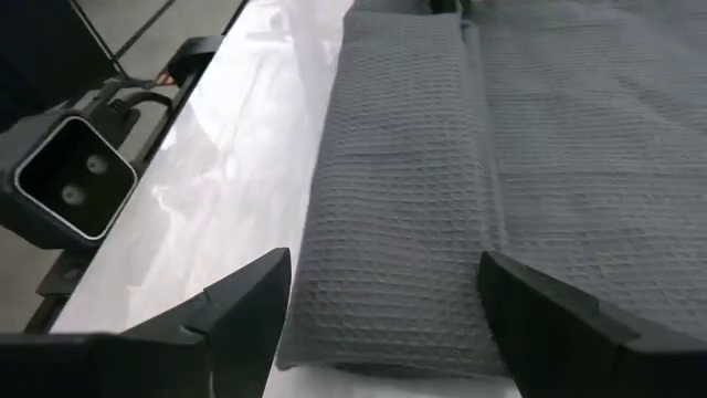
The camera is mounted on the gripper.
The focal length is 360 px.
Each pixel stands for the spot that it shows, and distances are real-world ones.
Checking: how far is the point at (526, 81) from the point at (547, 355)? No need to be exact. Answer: 15 centimetres
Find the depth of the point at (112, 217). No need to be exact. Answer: 16 centimetres
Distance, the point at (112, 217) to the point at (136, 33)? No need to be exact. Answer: 276 centimetres
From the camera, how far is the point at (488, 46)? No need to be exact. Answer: 21 centimetres
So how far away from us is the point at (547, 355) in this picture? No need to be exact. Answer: 7 centimetres
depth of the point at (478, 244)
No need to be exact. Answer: 11 centimetres
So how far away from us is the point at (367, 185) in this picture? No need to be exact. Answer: 13 centimetres
